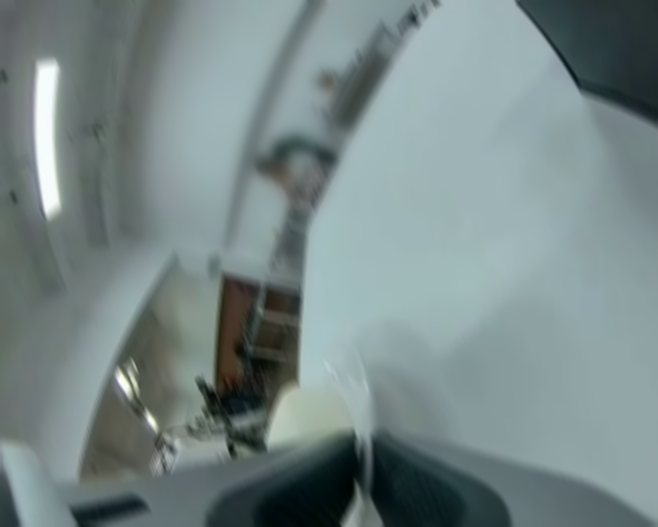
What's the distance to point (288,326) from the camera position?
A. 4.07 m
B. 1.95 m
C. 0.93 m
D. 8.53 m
A.

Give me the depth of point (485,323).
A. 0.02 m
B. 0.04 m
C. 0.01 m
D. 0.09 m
D.

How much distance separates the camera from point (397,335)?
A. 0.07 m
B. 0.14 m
B.

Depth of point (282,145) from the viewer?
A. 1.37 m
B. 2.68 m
B.

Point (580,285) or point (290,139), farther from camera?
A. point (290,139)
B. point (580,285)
A.

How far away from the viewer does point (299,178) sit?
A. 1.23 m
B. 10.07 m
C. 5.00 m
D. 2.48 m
D.

